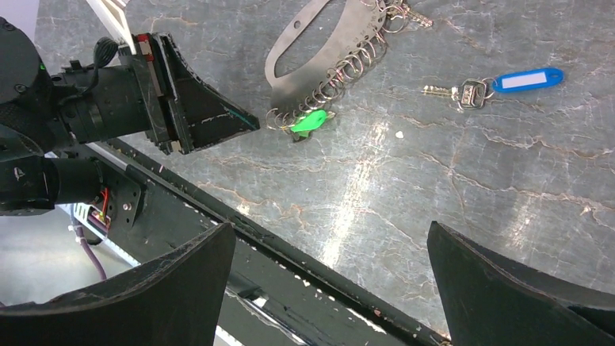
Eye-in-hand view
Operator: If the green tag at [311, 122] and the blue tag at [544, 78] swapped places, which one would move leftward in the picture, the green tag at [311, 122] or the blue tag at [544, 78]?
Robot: the blue tag
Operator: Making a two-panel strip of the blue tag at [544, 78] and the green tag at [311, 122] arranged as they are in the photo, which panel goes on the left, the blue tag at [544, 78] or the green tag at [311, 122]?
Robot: the green tag
